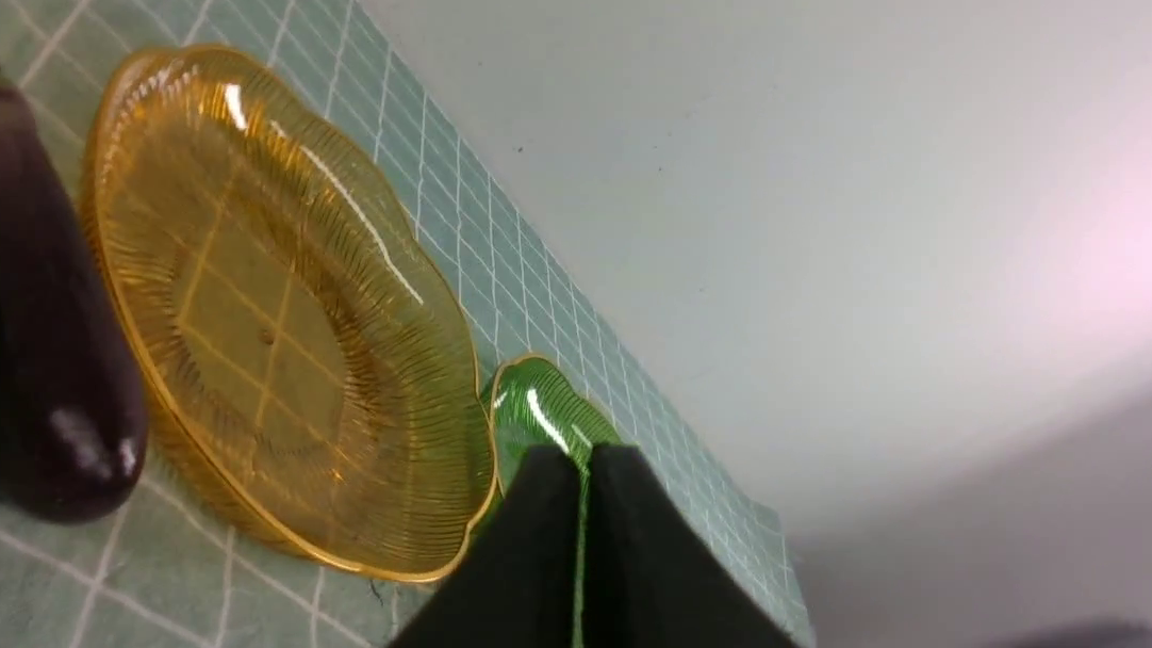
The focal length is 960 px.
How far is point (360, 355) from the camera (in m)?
0.48
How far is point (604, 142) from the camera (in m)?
0.83
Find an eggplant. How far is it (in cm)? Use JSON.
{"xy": [26, 307], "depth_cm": 26.4}
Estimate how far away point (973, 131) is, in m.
0.83
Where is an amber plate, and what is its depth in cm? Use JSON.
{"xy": [286, 307], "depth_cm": 44.9}
